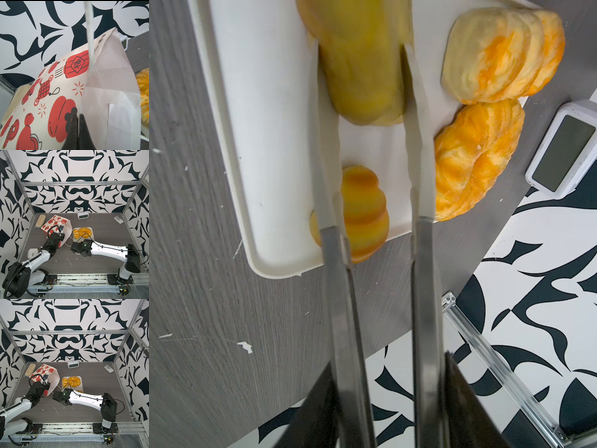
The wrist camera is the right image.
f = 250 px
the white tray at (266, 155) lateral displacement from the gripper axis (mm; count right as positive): -81
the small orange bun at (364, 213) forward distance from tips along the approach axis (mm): 121
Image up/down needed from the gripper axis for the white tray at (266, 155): up
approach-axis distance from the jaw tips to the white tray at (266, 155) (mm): 109
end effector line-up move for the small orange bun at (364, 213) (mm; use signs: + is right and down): (-18, -7)
